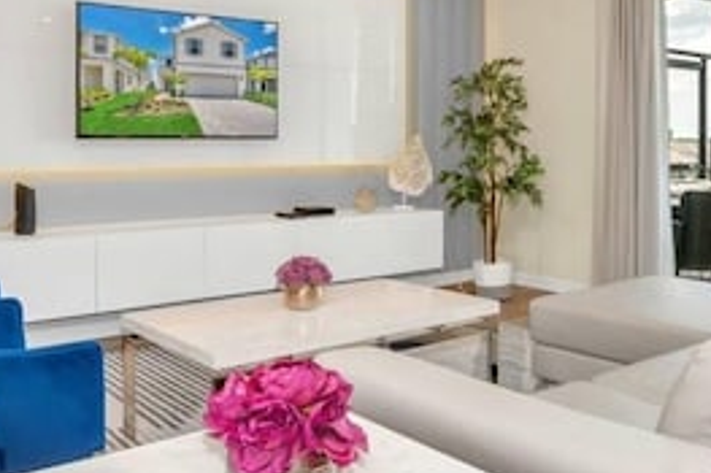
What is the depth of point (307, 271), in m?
3.15
